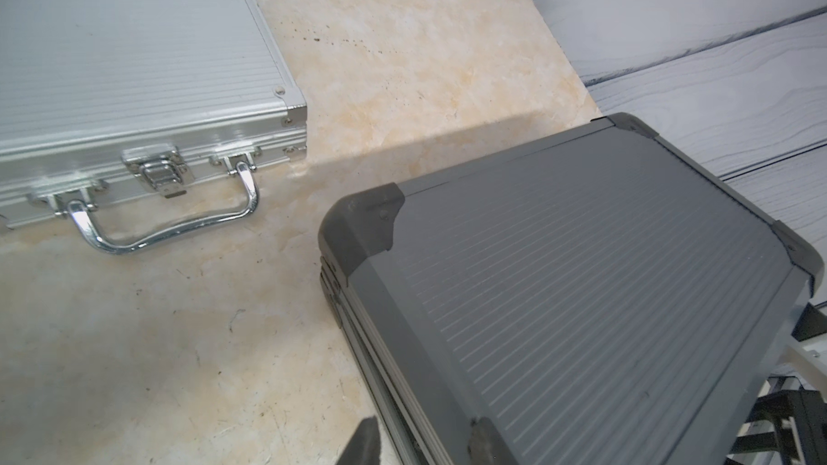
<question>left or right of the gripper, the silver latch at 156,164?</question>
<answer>Left.</answer>
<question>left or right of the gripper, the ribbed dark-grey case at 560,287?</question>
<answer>Right.</answer>
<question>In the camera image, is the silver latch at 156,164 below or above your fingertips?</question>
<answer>Above.</answer>
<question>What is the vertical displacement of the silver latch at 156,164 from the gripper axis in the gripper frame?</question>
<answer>42mm up.</answer>
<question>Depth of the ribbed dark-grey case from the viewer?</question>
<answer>171mm.</answer>
